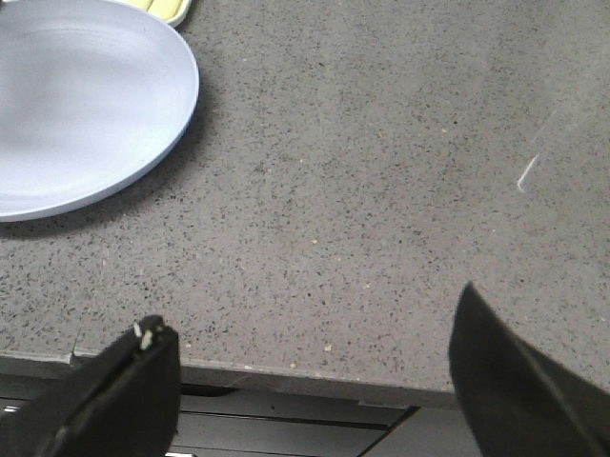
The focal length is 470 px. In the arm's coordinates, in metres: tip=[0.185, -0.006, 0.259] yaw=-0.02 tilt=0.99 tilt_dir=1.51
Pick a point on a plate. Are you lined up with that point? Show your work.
Plate: pixel (100, 78)
Where the gripper would land if lowered vertically: below the image
Offset right in the image ≈ -0.160 m
Offset up in the image ≈ 0.275 m
Image right, in the arm's axes = (cos(yaw), sin(yaw)) = (cos(-0.02), sin(-0.02)) = (1.000, -0.020)
Image up, in the arm's axes = (-sin(yaw), cos(yaw)) = (0.020, 1.000)
Move = offset right × image right + offset up × image up = -0.160 × (1.000, -0.020) + 0.275 × (0.020, 1.000) = (-0.154, 0.278) m
Goal = tip + move = (0.185, -0.006) + (-0.154, 0.278) = (0.031, 0.272) m
Distance to move = √((-0.154)² + 0.278²) = 0.318 m
Lined up (within 0.02 m)? 0.318 ≥ 0.02, so no
